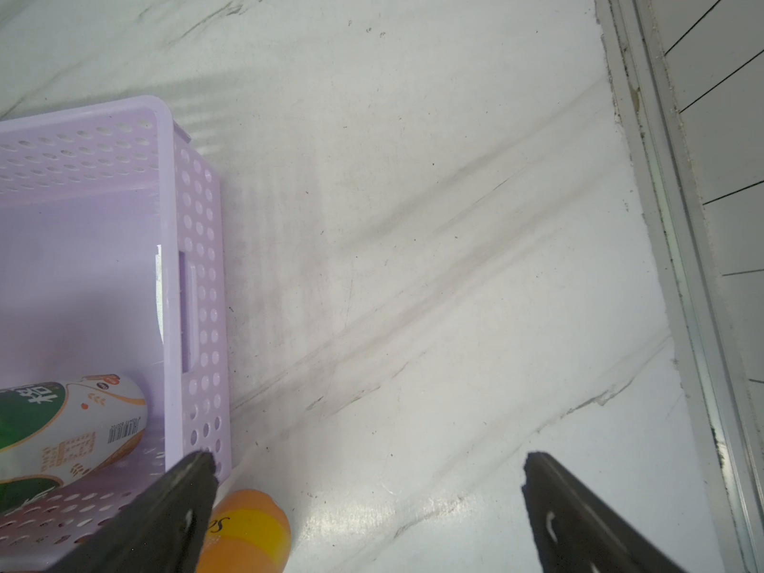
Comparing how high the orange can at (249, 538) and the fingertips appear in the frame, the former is lower.
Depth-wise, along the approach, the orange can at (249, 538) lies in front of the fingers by 0.051 m.
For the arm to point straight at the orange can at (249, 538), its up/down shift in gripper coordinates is 0.133 m down.
